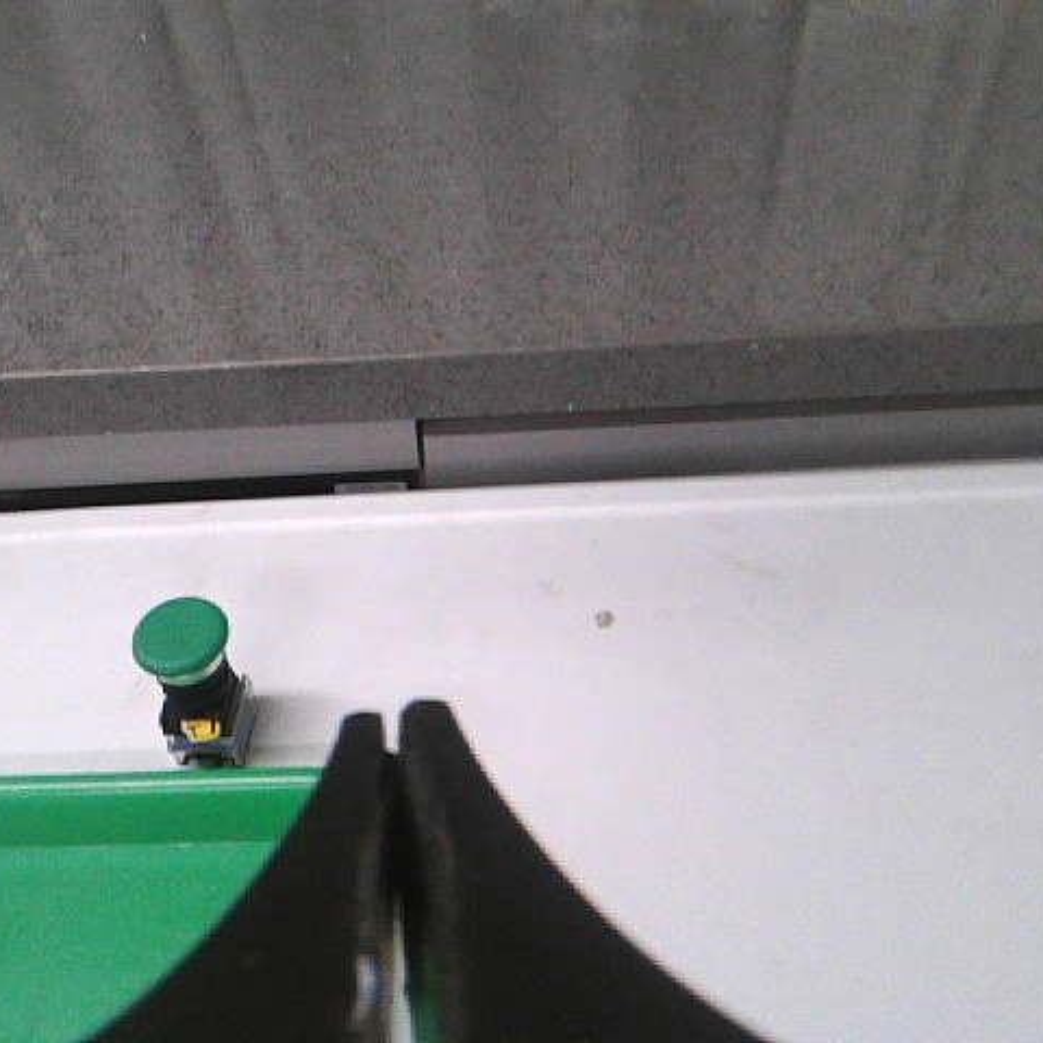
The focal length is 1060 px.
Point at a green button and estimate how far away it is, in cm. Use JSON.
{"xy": [183, 635], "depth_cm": 41.5}
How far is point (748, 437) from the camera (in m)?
0.54
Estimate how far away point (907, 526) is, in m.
0.52
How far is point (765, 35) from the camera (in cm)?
71.4
